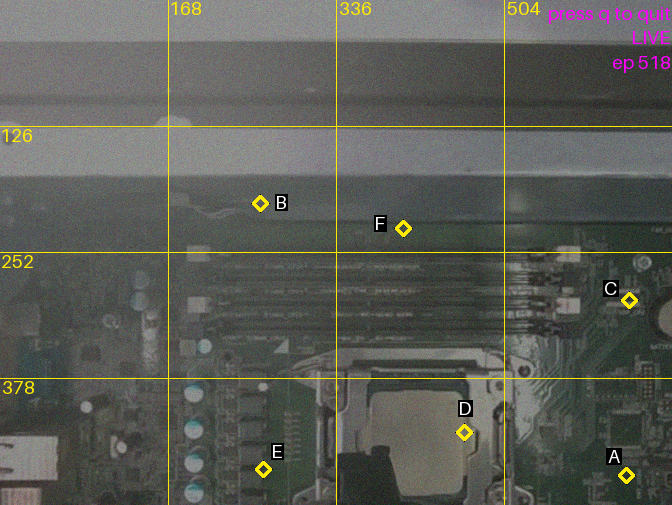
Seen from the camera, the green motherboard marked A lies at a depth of 219 millimetres.
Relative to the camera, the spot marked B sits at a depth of 199 millimetres.
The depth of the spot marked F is 219 millimetres.
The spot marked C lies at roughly 222 millimetres from the camera.
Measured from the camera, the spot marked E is 214 millimetres away.
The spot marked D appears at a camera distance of 212 millimetres.
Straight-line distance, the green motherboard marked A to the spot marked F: 144 millimetres.
